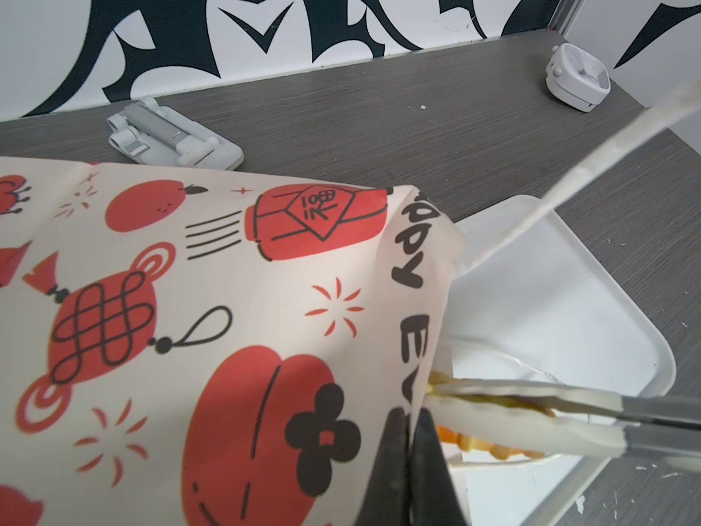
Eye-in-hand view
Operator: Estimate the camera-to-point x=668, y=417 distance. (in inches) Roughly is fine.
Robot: 4 inches
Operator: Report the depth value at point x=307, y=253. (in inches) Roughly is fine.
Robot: 6 inches
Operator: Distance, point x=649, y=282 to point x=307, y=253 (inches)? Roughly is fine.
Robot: 15 inches
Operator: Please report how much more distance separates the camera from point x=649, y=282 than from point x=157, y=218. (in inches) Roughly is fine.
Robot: 5 inches
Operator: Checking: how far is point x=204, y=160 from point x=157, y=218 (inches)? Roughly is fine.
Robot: 6 inches
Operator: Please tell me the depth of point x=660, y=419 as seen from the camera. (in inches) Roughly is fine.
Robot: 4 inches
